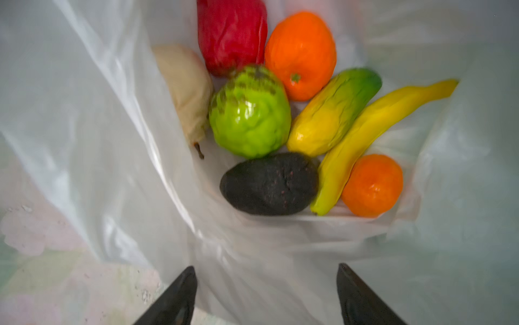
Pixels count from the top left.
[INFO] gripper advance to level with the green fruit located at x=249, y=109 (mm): 71
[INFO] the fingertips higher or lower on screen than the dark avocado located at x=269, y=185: lower
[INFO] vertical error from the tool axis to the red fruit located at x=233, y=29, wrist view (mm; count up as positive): 116
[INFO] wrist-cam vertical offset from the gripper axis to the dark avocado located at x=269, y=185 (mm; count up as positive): 13
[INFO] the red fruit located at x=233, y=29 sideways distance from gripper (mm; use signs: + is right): -22
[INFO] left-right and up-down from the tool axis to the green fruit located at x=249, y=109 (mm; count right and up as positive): -8, 65
